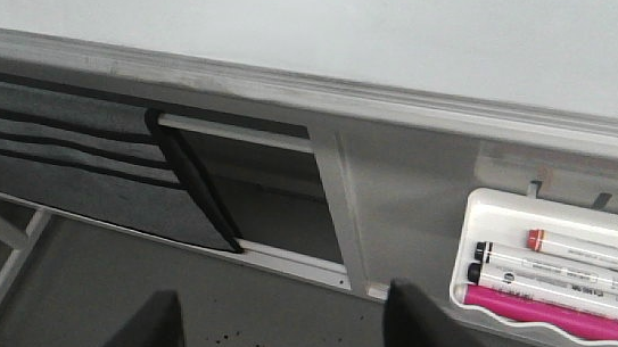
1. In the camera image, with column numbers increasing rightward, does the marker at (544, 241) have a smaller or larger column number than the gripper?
larger
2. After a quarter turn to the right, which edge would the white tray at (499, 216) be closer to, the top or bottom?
bottom
